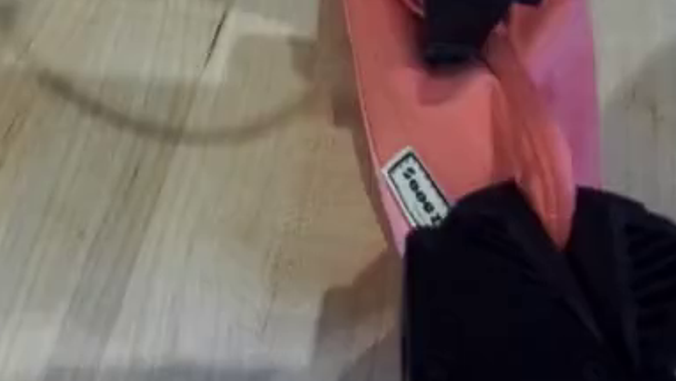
The small white label at (416, 188) or the spot at (156, 169), farther from camera?
spot at (156, 169)
At what distance from the camera does the spot at (344, 52) appear? Use metres. Digits only.
0.290
How far apart are the spot at (664, 34) and the small white label at (416, 188) in real space, point to point? Use metres. Digits only.
0.199
hey which is further back, the spot at (664, 34) or the spot at (50, 346)
spot at (664, 34)
